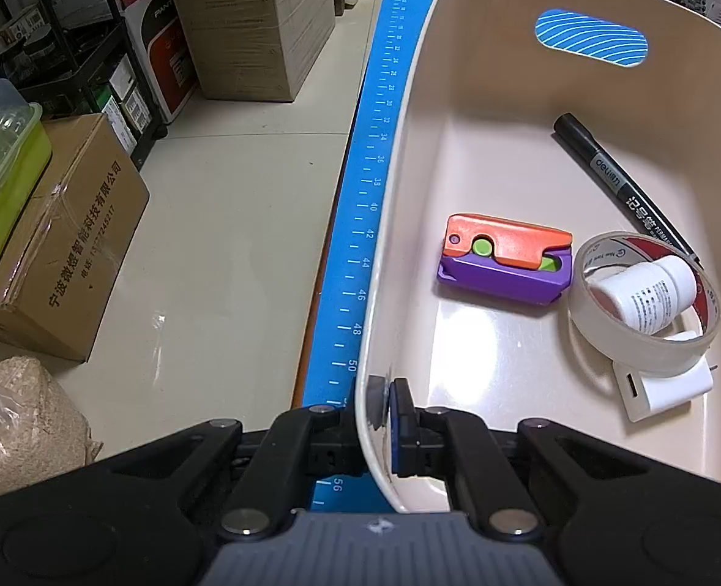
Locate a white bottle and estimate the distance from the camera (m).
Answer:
(650, 296), 0.182 m

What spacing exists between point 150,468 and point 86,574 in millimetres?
33

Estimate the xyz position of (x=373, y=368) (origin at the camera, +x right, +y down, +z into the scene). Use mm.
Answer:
(3, 18, 110)

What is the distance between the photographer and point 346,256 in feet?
0.817

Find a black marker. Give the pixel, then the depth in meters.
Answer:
[620, 180], 0.251 meters

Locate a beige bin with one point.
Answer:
(418, 82)

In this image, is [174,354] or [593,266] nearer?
[593,266]

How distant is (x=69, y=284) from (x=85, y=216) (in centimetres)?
11.9

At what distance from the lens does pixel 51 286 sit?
1.977ft

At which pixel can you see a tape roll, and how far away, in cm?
[647,345], 17.3 cm

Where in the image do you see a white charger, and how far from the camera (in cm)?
(663, 391), 17.9 cm

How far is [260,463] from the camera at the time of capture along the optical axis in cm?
7.8

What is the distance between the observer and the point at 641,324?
0.596ft

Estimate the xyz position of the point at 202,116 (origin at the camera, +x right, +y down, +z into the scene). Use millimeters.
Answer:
(-381, -418, 992)

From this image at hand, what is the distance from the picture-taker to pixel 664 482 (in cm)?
5.7

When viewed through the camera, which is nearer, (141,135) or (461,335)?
(461,335)

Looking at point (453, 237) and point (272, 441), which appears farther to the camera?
point (453, 237)

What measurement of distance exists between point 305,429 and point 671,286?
18.6 cm

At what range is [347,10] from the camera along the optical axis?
1189 millimetres

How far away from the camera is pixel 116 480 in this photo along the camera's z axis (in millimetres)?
65

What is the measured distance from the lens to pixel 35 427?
52.2 centimetres

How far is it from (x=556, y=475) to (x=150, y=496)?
0.220ft
